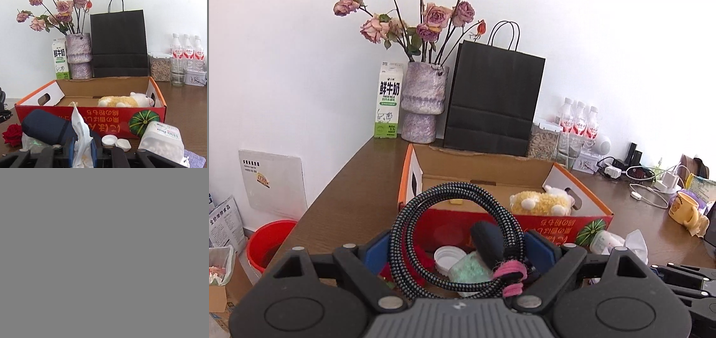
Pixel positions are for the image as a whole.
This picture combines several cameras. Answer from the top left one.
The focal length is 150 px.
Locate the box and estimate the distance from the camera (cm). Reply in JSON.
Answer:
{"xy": [102, 118], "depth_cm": 27.6}

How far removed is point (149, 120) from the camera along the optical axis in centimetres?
26.3

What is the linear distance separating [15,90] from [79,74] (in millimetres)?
639

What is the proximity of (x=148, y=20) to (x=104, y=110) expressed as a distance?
2.023ft

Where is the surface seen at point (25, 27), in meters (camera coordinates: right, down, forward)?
(-0.502, -0.397, 0.868)

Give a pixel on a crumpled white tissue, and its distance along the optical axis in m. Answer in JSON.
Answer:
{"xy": [80, 130], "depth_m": 0.119}

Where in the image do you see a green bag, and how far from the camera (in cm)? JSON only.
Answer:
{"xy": [33, 143], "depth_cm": 21.4}

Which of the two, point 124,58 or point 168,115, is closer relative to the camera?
point 168,115

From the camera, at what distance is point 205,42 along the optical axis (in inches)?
25.53

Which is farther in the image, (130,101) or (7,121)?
(7,121)

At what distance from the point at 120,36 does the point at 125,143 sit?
51.8 centimetres

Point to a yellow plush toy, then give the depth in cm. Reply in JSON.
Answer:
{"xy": [123, 101], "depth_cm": 32.1}

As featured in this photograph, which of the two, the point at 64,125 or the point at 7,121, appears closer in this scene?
the point at 64,125

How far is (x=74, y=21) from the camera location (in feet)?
2.332

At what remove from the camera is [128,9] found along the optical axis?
0.707m

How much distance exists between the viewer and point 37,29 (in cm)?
62.3

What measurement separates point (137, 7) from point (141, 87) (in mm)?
462

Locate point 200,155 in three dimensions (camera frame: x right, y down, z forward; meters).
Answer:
(0.184, 0.120, 0.213)

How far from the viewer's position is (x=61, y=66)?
0.781m

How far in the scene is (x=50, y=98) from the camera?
1.501 feet

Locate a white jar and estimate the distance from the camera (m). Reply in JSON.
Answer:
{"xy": [161, 140], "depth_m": 0.180}

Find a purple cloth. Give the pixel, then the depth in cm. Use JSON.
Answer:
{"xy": [196, 160], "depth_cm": 19.5}

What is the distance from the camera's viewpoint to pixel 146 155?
3.20 inches
